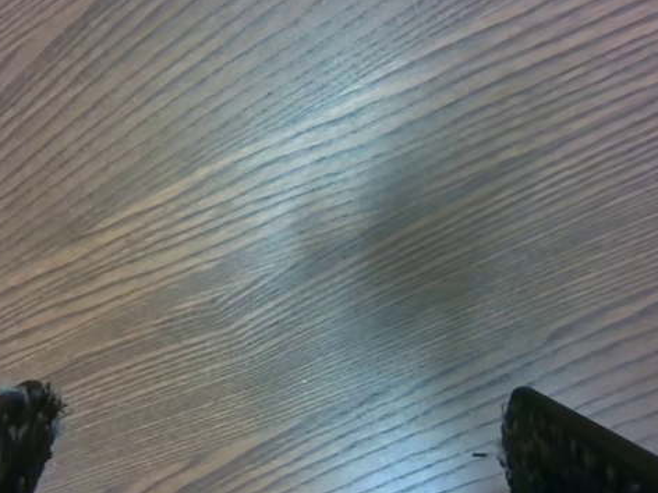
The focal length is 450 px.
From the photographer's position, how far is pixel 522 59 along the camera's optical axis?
0.774 ft

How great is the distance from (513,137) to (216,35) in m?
0.169

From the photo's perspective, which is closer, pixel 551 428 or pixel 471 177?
pixel 551 428

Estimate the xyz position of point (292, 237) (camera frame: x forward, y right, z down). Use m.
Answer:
(0.261, -0.022, -0.005)

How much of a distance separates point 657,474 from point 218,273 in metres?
0.233

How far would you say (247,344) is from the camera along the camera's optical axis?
0.275 metres

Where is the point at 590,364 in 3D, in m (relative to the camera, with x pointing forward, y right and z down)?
(0.258, 0.140, 0.064)

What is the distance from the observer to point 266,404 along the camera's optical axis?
28.0cm

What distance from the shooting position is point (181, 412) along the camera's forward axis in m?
0.287

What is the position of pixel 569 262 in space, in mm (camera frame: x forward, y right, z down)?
(250, 125, 8)

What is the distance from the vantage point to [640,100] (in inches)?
9.23

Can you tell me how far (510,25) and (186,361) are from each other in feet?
0.861

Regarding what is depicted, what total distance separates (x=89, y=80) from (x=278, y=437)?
0.815ft

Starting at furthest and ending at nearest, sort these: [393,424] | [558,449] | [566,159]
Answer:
[393,424] → [566,159] → [558,449]

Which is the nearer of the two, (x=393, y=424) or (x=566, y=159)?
(x=566, y=159)

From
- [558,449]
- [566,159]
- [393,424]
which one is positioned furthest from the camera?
[393,424]

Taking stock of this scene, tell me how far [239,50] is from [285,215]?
0.313 feet

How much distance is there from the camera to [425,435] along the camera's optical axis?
27.3cm

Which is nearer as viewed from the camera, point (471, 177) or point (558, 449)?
point (558, 449)

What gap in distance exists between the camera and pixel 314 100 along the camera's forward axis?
0.814ft

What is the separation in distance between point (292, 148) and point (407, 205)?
7.1 centimetres

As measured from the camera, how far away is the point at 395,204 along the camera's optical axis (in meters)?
0.253

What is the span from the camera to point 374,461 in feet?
0.917
